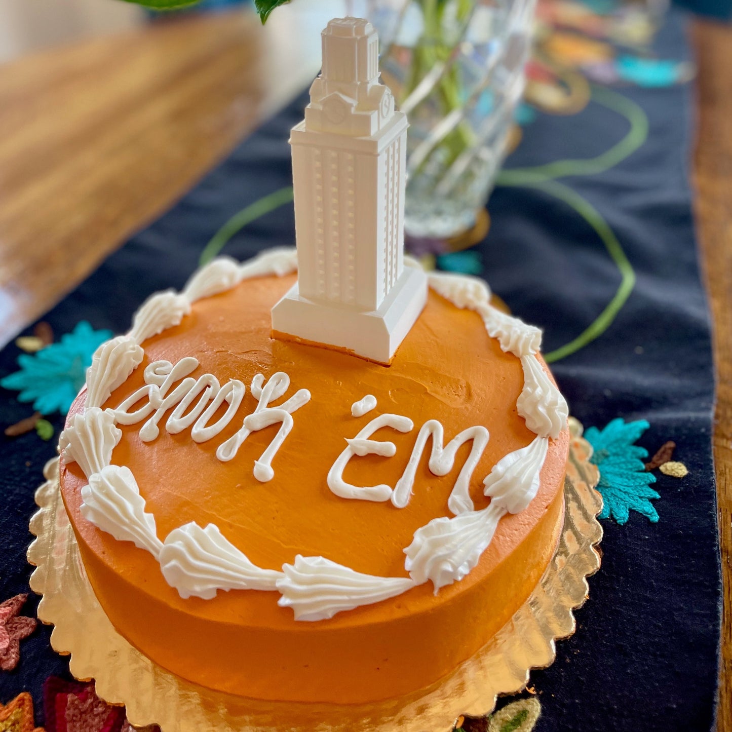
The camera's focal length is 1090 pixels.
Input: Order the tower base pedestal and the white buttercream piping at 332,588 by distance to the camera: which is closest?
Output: Pretty sure it's the white buttercream piping.
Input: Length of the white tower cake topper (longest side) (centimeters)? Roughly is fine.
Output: About 15 centimetres, I think.
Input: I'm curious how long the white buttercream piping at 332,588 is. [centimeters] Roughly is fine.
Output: 5 centimetres end to end.
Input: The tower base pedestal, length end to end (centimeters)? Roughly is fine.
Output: Estimated 7 centimetres.
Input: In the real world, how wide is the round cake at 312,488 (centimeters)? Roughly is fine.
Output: That'd be about 21 centimetres.
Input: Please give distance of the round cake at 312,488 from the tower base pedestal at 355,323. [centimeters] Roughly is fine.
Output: Straight line: 8 centimetres.
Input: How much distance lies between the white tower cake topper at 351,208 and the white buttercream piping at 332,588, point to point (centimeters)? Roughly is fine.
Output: Roughly 16 centimetres in a straight line.
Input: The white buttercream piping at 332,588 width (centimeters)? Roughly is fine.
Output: Best guess: 2 centimetres.
